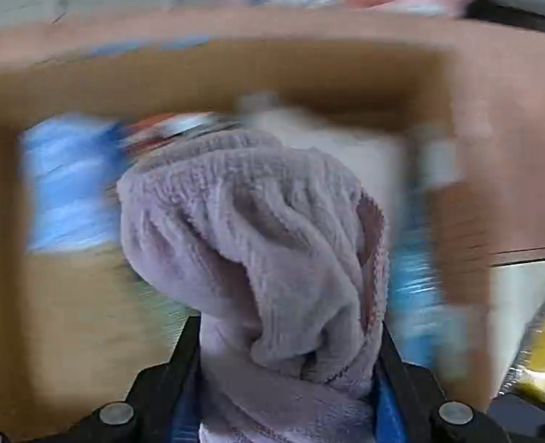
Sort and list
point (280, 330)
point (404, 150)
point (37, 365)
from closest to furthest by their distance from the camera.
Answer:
point (280, 330) → point (37, 365) → point (404, 150)

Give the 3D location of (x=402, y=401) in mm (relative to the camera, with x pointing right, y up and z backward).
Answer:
(28, -39, -88)

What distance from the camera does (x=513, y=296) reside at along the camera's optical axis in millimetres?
353

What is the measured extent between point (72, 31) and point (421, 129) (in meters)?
0.305

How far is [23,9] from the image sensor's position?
1.055 meters

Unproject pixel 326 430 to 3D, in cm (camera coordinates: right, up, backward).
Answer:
(1.2, -4.9, -9.5)

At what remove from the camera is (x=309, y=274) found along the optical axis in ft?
0.307

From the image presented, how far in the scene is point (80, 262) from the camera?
31.3 centimetres

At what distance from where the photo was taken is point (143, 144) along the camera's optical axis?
0.311 m

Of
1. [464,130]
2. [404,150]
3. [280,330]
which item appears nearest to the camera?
[280,330]

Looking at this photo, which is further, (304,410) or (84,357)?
(84,357)

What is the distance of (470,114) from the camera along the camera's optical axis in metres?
0.370

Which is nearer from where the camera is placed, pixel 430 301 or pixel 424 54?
pixel 424 54

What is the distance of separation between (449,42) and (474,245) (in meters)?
0.222

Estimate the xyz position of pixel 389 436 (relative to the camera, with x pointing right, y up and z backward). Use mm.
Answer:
(25, -46, -85)

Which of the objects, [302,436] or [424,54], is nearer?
[302,436]

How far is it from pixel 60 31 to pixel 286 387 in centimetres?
37.2

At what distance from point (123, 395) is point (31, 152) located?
19.0 centimetres

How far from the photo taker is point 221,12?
0.358 m

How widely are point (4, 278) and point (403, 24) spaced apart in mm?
400

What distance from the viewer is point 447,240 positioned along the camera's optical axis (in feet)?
0.969

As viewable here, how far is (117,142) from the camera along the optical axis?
306 millimetres

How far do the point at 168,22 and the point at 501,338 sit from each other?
399mm
